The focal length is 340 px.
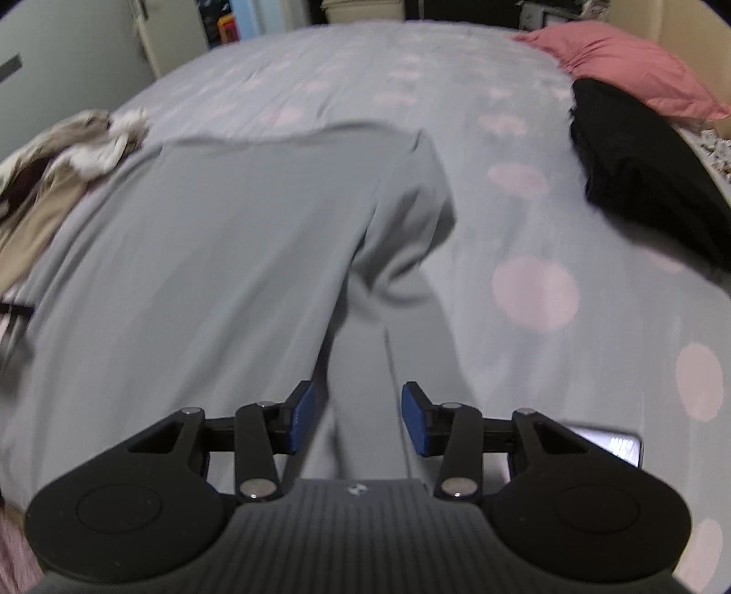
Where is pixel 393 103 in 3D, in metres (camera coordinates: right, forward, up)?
(0.050, 0.450, 0.309)

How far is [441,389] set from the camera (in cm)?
19.6

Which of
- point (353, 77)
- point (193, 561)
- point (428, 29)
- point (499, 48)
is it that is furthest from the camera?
point (428, 29)

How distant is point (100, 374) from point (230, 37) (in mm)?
4102

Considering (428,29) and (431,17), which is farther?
(431,17)

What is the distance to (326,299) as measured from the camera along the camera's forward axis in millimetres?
235

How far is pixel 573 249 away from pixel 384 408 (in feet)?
0.684

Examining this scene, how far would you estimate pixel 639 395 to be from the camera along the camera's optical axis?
172mm

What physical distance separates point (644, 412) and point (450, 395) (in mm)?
144

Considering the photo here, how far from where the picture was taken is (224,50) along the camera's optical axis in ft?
3.657

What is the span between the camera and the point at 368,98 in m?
0.472

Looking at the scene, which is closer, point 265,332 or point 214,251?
point 265,332

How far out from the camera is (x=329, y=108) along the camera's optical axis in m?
0.454

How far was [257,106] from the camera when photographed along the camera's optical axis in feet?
1.641

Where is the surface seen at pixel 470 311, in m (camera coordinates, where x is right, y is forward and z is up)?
(0.075, 0.227, -0.002)

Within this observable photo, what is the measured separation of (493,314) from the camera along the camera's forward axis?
22.3 centimetres

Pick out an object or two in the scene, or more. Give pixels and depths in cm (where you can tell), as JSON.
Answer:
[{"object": "pink pillow", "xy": [617, 64]}, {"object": "grey garment", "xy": [206, 256], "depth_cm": 28.3}, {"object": "sleeve", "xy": [402, 238], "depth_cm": 25.3}, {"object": "folded black garment", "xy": [640, 165]}, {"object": "lit phone", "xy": [608, 446]}]

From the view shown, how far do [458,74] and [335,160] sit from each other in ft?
1.340
